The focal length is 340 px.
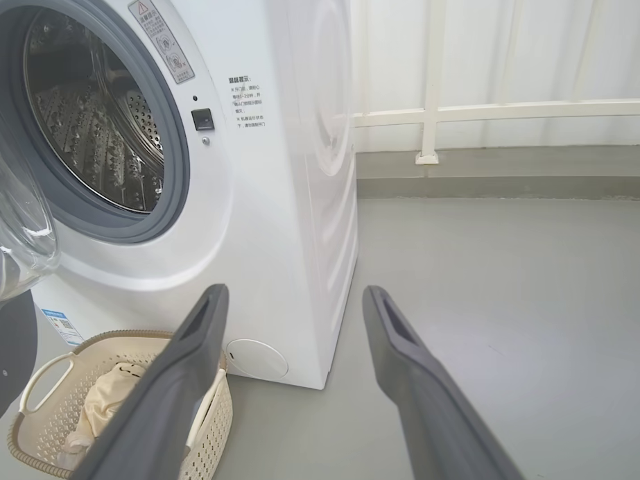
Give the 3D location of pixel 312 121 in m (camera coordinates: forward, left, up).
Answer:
(0.418, 0.011, 0.140)

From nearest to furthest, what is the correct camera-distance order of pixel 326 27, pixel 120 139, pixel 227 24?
pixel 227 24 → pixel 326 27 → pixel 120 139

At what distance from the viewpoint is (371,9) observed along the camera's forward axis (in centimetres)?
111.7

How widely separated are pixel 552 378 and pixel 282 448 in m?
0.457

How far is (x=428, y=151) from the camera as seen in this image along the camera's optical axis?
1227 millimetres

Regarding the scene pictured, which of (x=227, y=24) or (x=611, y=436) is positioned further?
(x=611, y=436)

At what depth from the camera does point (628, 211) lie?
991 millimetres

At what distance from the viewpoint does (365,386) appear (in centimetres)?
58.6

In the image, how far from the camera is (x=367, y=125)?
1.262 metres

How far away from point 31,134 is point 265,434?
1.970ft

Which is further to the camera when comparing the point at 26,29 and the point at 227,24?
the point at 26,29

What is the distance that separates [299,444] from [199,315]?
51.1cm

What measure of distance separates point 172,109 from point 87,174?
427 mm

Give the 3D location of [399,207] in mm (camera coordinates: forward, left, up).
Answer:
(1147, -251, 105)

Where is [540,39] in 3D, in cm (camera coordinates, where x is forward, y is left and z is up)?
(104.7, -62.0, 56.7)

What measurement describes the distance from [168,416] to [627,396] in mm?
724

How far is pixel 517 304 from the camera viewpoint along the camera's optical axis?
2.389 ft

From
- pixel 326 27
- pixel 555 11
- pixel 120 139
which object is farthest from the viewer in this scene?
pixel 555 11

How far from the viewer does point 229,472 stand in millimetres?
473

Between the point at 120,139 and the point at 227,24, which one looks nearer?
the point at 227,24

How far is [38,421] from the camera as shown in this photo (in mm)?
441

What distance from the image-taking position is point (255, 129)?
0.341m

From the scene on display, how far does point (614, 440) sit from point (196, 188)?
67.2cm
